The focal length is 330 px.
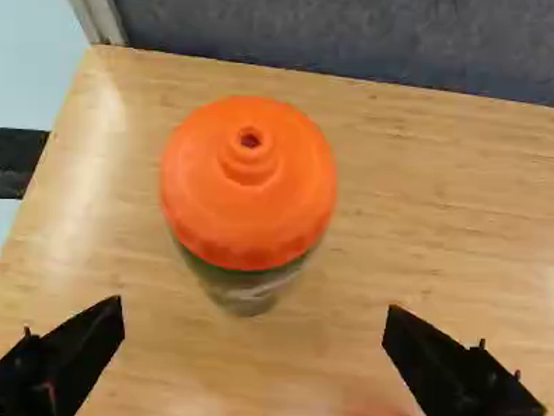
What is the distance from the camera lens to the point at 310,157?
4.95 inches

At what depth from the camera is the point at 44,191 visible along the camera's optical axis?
0.330m

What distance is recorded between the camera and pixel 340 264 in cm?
32.6

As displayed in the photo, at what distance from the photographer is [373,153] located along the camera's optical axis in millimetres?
381

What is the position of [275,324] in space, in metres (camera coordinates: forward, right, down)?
(0.298, -0.002, 0.106)

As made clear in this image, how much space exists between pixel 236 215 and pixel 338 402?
0.788 ft

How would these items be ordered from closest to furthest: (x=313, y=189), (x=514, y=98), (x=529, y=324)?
(x=313, y=189) < (x=529, y=324) < (x=514, y=98)

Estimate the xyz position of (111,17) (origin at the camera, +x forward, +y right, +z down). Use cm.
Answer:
(39.1, -19.3, -22.2)

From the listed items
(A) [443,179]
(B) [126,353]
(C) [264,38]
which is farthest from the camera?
(C) [264,38]

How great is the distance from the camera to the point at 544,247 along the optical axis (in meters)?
0.354

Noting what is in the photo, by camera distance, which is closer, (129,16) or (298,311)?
(298,311)

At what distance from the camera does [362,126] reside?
1.291ft

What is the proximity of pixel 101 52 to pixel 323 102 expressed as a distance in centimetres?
27.7

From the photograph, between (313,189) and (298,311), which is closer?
(313,189)

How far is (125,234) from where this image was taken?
319 mm

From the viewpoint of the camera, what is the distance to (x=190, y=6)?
382mm

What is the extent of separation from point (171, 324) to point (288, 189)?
0.227 meters

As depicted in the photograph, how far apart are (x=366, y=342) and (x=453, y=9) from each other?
34.0 centimetres

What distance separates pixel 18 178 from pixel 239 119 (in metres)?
1.308

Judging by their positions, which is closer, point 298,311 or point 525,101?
point 298,311

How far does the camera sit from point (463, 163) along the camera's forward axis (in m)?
0.385

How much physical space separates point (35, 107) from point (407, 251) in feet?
4.620

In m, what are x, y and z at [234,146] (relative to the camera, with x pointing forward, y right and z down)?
(0.110, -0.014, -0.020)
